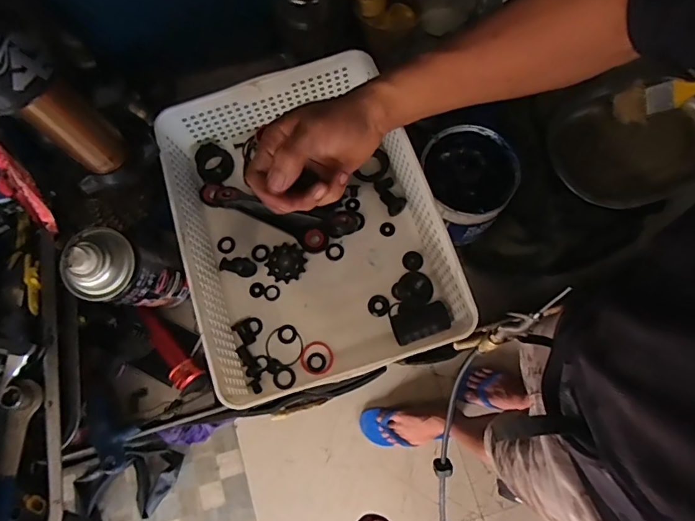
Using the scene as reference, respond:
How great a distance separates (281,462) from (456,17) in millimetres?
1202

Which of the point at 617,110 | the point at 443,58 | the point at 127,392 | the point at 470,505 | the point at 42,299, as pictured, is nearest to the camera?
the point at 443,58

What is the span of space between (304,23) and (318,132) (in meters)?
0.17

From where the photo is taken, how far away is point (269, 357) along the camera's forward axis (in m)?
0.49

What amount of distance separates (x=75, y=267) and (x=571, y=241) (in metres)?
0.49

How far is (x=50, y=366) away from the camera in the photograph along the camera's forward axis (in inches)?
17.46

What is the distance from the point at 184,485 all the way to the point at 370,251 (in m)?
1.12

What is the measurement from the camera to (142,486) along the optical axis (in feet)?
4.21

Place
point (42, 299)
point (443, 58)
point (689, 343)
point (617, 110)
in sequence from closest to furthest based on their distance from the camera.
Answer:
point (689, 343), point (443, 58), point (42, 299), point (617, 110)

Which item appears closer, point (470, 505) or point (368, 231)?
point (368, 231)

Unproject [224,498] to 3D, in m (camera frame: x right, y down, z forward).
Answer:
(-0.351, 0.680, 1.291)

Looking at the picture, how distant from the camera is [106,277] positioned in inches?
15.08

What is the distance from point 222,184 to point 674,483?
513mm

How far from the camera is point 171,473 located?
1260mm

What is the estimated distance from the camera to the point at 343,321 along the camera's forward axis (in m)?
0.50

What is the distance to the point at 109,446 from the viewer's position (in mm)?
476

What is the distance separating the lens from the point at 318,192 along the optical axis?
0.41 metres

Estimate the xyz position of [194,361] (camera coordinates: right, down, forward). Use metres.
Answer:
(-0.165, 0.108, 0.489)

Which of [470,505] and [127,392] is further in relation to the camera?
[470,505]

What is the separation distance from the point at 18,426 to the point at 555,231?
1.899 ft

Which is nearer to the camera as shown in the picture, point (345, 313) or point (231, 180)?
point (345, 313)

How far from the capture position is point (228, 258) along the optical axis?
0.52 meters

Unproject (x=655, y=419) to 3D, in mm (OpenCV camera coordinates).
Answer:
(215, 111, 315)
